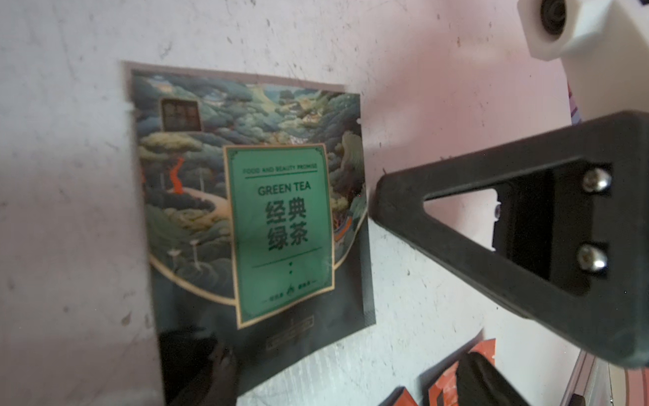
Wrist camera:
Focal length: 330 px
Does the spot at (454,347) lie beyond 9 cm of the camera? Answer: Yep.
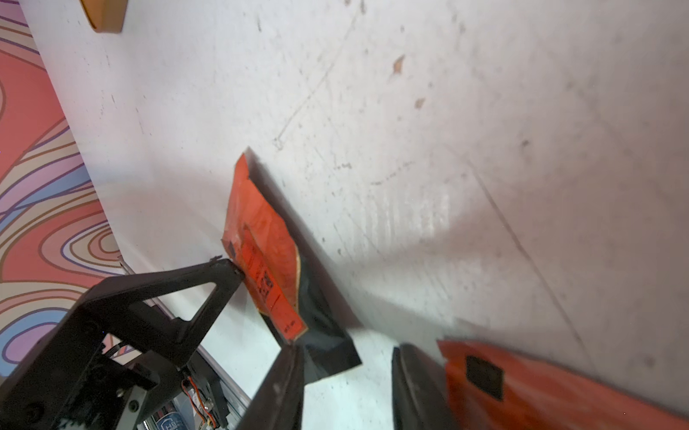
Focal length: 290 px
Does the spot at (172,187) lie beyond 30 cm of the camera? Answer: Nope.
